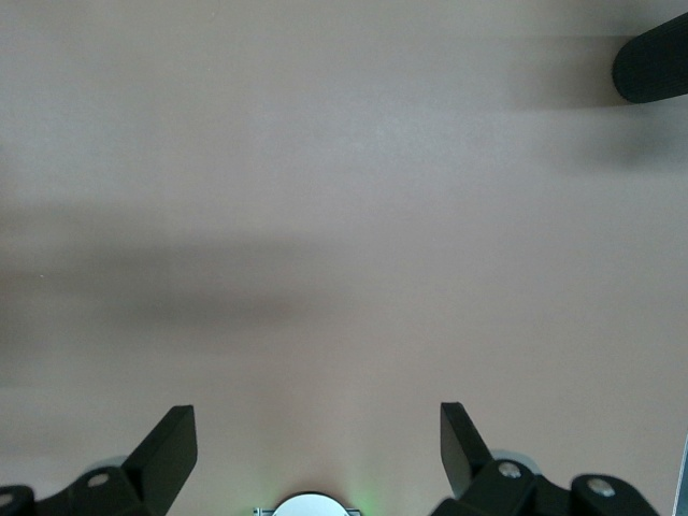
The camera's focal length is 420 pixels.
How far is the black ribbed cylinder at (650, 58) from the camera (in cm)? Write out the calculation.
True span ≈ 9.1 cm
Endpoints: (650, 30), (650, 101)
Span in pixels = 101 − 30 = 71 px
Depth = focal length × true span / span in pixels = 420 × 9.1 / 71 = 53.8 cm
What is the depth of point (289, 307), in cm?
67.5
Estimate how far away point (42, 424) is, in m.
0.70
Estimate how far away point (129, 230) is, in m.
0.64
